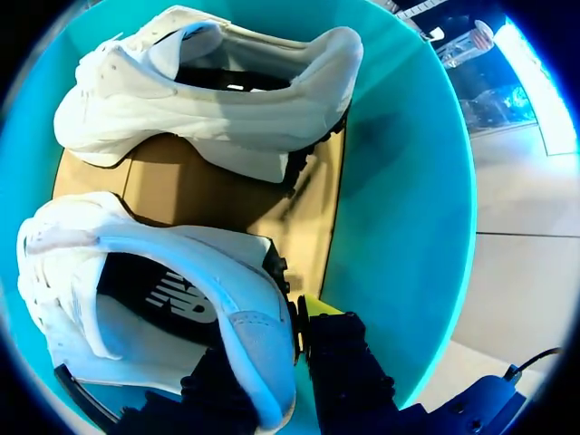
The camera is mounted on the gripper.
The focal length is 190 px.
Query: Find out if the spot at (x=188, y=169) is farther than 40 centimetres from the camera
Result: no
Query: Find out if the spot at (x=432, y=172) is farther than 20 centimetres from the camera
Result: no
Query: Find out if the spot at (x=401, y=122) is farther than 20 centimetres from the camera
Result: no
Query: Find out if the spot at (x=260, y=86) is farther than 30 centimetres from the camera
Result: no
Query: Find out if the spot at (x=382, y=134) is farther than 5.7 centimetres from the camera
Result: yes
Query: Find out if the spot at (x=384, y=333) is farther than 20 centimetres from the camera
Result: no
